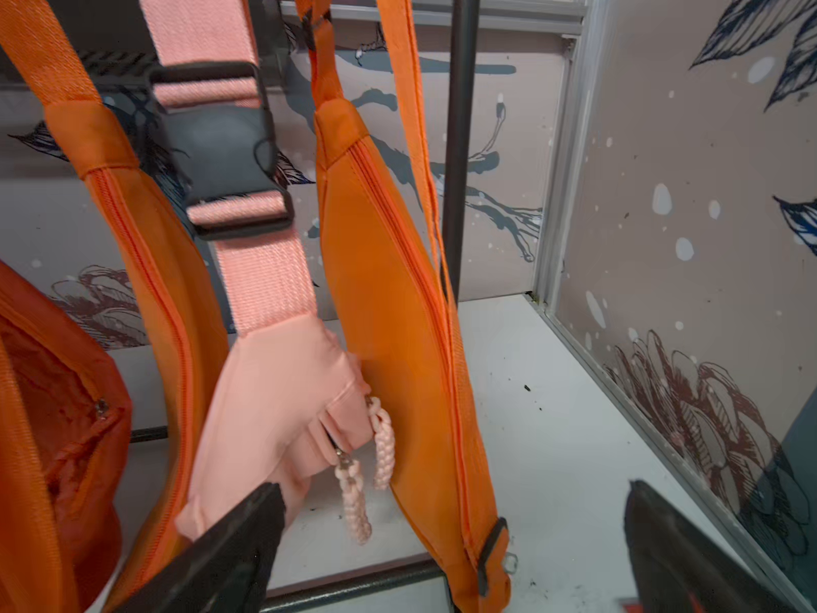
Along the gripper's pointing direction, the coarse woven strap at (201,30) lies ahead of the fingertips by 0.111 m.
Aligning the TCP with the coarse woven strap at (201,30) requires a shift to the left.
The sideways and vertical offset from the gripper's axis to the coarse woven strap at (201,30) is 0.106 m left and 0.118 m up.
